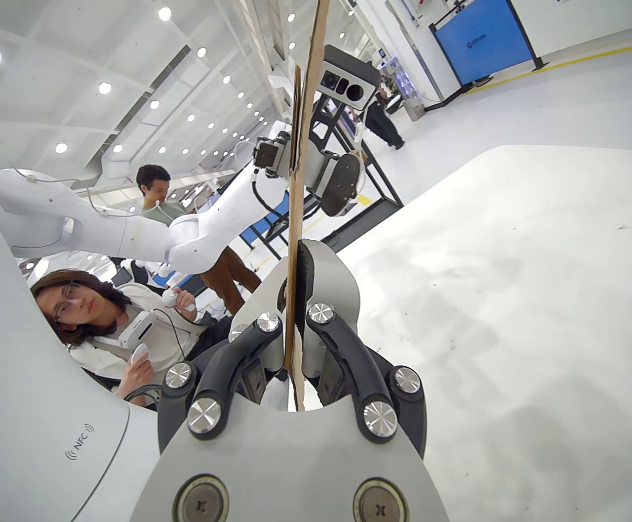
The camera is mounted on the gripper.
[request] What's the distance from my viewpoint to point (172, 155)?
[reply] It's about 5.382 m away.
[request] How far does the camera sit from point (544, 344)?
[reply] 0.197 m.
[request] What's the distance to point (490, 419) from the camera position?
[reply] Roughly 0.185 m from the viewpoint.
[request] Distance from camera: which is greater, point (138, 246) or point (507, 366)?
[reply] point (138, 246)
